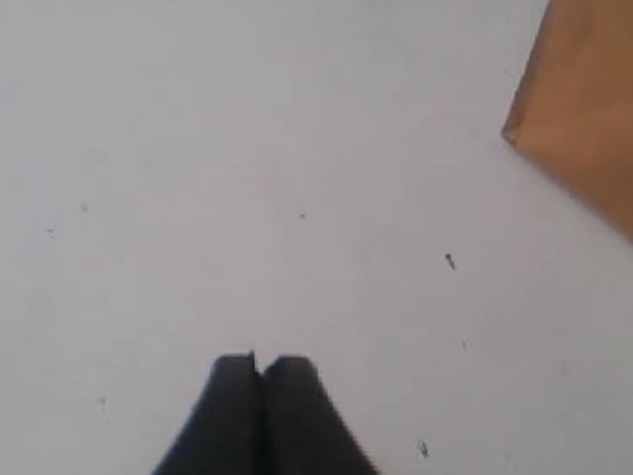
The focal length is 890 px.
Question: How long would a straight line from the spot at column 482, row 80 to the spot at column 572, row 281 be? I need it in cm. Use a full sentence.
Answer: The distance separating the spot at column 482, row 80 and the spot at column 572, row 281 is roughly 12 cm.

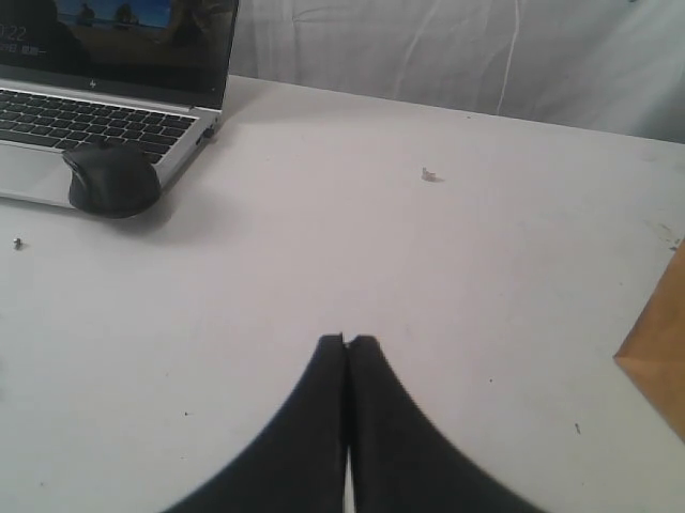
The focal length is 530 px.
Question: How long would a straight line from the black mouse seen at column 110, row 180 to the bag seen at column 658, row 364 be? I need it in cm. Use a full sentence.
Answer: The distance separating the black mouse seen at column 110, row 180 and the bag seen at column 658, row 364 is roughly 41 cm.

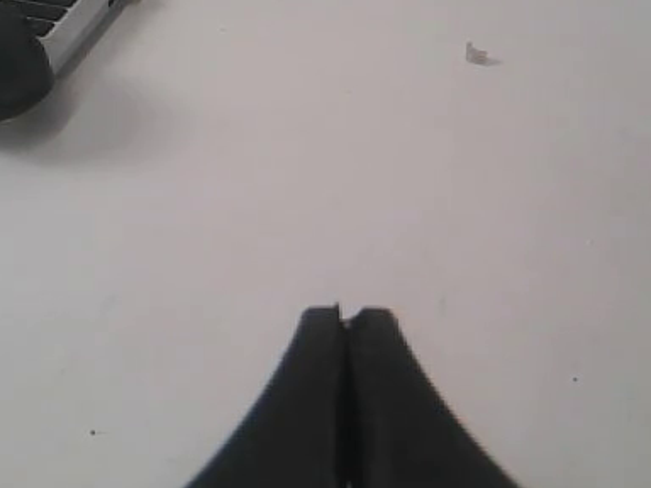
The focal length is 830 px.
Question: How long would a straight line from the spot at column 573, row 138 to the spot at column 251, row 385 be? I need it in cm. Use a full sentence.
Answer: The distance separating the spot at column 573, row 138 and the spot at column 251, row 385 is roughly 24 cm.

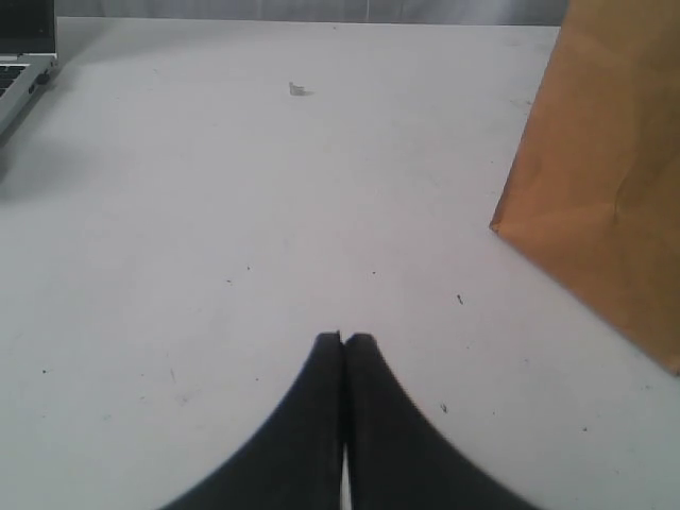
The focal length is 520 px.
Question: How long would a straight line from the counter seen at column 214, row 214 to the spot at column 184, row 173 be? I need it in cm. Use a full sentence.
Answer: The distance separating the counter seen at column 214, row 214 and the spot at column 184, row 173 is roughly 6 cm.

